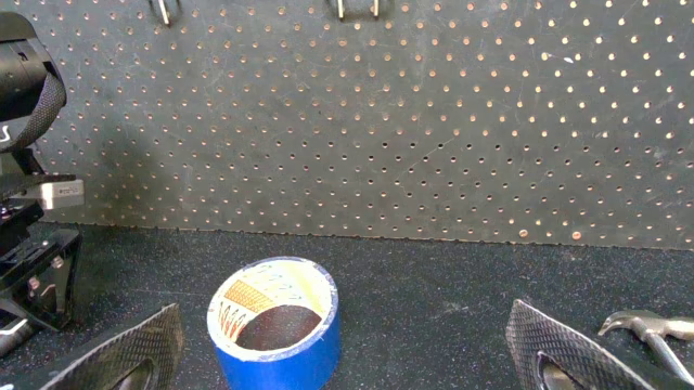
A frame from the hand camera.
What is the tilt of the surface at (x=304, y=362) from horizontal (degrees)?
89°
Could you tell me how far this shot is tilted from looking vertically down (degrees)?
60°
